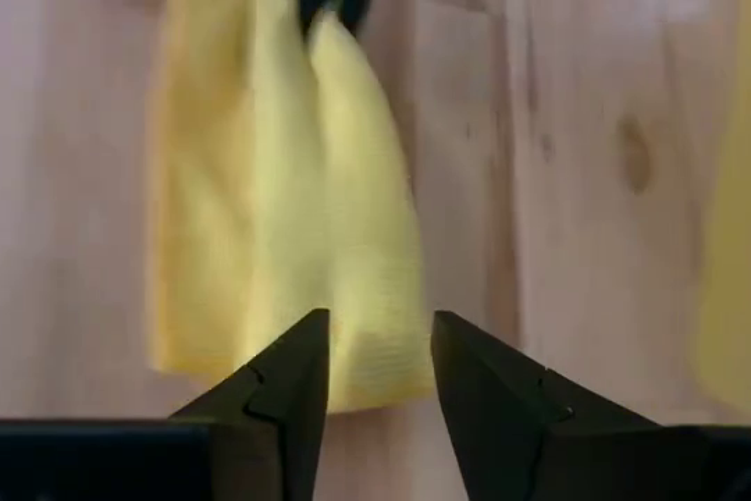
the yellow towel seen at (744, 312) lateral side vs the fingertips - Right
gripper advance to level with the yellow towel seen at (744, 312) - 8.2 cm
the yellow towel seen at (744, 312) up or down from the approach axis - Down
